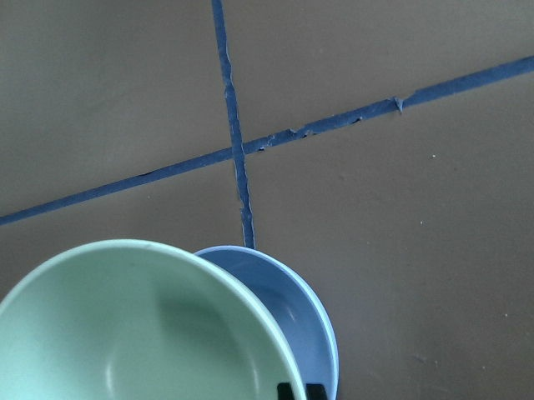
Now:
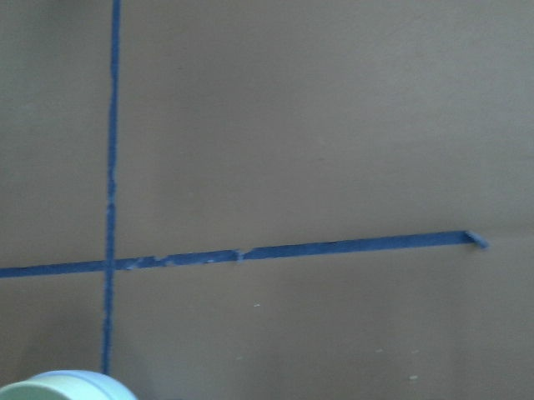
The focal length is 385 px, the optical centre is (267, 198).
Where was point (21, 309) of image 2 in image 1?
[152, 216]
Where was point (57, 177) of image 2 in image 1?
[166, 74]
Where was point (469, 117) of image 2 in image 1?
out of view
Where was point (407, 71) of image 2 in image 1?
out of view
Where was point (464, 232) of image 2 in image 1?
out of view
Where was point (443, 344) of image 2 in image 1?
out of view
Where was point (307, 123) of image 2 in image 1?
out of view
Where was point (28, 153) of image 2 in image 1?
[133, 57]
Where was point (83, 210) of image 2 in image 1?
[199, 100]
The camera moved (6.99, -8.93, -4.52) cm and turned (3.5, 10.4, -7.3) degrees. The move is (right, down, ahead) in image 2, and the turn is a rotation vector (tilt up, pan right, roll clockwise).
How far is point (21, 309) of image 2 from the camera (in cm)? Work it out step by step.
Match in image 1: (152, 216)
Lens distortion: small
Without the rotation = (152, 216) rotated by (-3.5, -10.4, 7.3) degrees = (67, 221)
Disparity in y = 221 - 309 = -88 px
Pixels from centre = 221 - 198 = 23 px
Depth = (focal length · move down - pixels from centre · move ahead) / disparity = (385 · (-8.93) - 23 · (-4.52)) / (-88) = (-3438.05 - (-103.96)) / (-88) = -3334.09 / (-88) = 37.9 cm
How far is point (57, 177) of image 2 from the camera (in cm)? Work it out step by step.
Match in image 1: (166, 74)
Lens distortion: small
Without the rotation = (166, 74) rotated by (-3.5, -10.4, 7.3) degrees = (106, 76)
Disparity in y = 76 - 177 = -101 px
Pixels from centre = 76 - 198 = -122 px
Depth = (focal length · move down - pixels from centre · move ahead) / disparity = (385 · (-8.93) - (-122) · (-4.52)) / (-101) = (-3438.05 - 551.44) / (-101) = -3989.49 / (-101) = 39.5 cm
